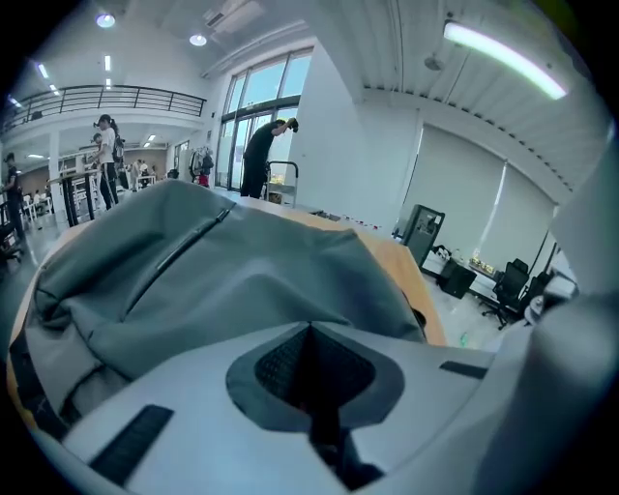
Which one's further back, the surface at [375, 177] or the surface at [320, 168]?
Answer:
surface at [320, 168]
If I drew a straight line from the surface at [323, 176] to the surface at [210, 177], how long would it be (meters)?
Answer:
4.44
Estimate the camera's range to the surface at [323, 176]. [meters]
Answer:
2.67
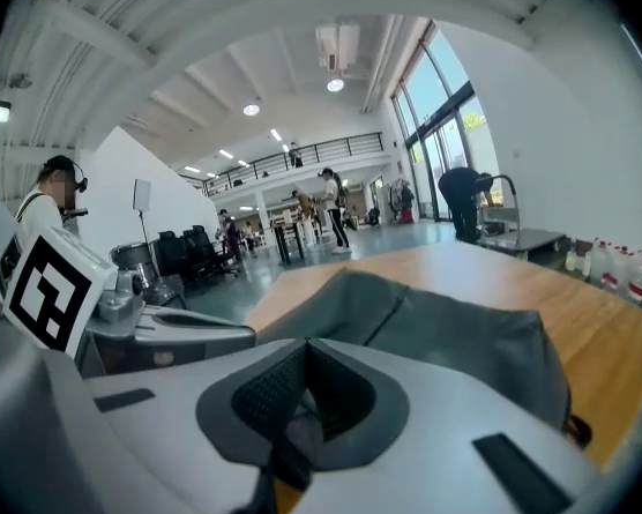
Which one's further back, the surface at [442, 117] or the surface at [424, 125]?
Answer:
surface at [424, 125]
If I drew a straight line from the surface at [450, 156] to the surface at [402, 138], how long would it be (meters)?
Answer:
2.28
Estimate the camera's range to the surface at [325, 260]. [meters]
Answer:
3.08
